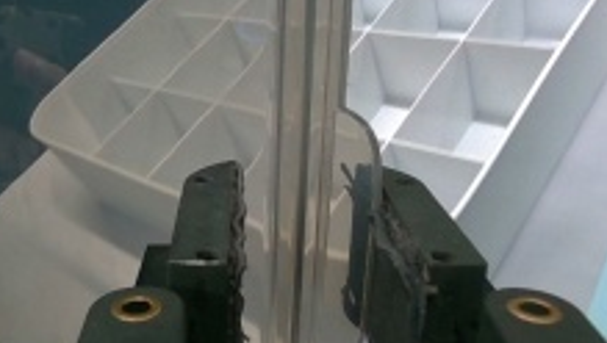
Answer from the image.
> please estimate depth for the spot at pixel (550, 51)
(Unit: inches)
12.1
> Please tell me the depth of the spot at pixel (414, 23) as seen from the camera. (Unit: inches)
15.9
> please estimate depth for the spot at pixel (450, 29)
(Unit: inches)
16.6
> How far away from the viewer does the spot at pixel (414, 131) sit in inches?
12.3
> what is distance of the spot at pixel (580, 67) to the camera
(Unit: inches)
11.8
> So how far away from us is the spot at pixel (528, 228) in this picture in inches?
12.0
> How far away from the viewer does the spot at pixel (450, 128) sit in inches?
13.4
